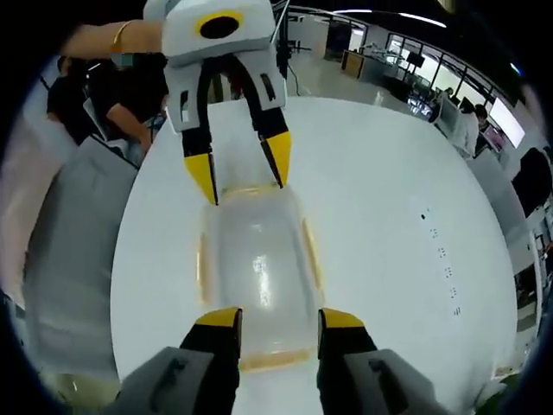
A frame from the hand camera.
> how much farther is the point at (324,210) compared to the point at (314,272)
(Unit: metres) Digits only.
0.048
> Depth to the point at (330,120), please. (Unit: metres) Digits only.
0.427
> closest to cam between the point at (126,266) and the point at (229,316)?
point at (229,316)
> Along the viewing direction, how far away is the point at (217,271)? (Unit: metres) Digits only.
0.227
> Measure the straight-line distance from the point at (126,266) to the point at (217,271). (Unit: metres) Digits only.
0.167
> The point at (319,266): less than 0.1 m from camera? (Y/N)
N
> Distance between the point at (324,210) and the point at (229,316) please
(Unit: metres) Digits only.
0.224
